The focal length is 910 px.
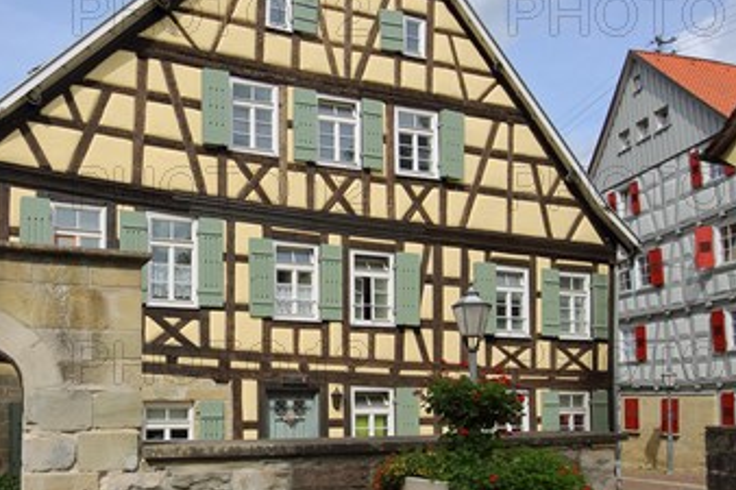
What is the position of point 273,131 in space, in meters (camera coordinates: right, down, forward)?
(-1.41, -1.68, 13.35)

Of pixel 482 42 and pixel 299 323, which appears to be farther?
pixel 482 42

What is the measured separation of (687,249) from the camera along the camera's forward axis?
22.5m

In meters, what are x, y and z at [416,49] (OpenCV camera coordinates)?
(0.79, -3.21, 14.97)

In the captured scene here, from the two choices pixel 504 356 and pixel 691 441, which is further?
pixel 691 441

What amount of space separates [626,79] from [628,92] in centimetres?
38

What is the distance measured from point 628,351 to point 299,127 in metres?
14.8

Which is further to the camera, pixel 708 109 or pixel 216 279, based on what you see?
pixel 708 109

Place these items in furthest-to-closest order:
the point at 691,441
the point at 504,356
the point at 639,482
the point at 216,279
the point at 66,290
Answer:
the point at 691,441 > the point at 639,482 > the point at 504,356 > the point at 216,279 > the point at 66,290

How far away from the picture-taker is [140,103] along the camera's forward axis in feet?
40.2

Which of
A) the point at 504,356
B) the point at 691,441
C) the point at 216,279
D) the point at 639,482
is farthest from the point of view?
the point at 691,441

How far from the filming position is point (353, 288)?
1382 centimetres

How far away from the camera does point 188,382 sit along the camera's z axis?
1209 cm

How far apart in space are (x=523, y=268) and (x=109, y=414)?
1073 centimetres

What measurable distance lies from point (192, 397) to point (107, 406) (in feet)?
21.8

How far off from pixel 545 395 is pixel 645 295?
999 centimetres

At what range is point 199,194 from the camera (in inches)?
493

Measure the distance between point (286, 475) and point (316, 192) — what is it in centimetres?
778

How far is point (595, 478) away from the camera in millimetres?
7385

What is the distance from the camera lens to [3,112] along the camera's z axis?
1106cm

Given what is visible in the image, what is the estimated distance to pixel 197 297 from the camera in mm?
12302

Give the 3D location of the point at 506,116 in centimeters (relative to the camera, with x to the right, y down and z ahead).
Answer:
(231, -217, 1558)

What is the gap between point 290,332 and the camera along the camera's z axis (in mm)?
13041
